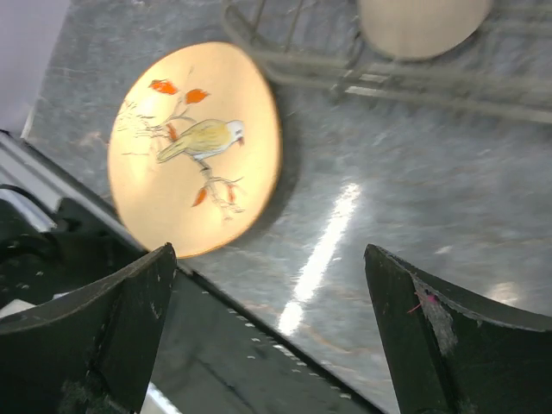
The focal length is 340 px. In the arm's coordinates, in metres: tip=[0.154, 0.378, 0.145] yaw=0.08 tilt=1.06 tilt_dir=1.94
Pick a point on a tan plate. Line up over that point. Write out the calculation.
Tan plate: at (194, 157)
Where the gripper would land: (348, 252)
Gap right in the picture ~ -0.143 m
Gap up in the picture ~ 0.093 m
Picture right, in the arm's axes = (cos(yaw), sin(yaw)) = (cos(0.08), sin(0.08)) = (0.997, 0.080)
Picture up, in the arm's axes = (-sin(yaw), cos(yaw)) = (-0.080, 0.997)
Move = gap right * picture right + gap up * picture up = -0.143 * (0.997, 0.080) + 0.093 * (-0.080, 0.997) = (-0.150, 0.081) m
New position = tip + move = (0.154, 0.378) + (-0.150, 0.081) = (0.004, 0.459) m
Length of the move = sqrt((-0.150)**2 + 0.081**2) = 0.170 m
Lined up already (within 0.02 m)? 0.170 >= 0.02, so no
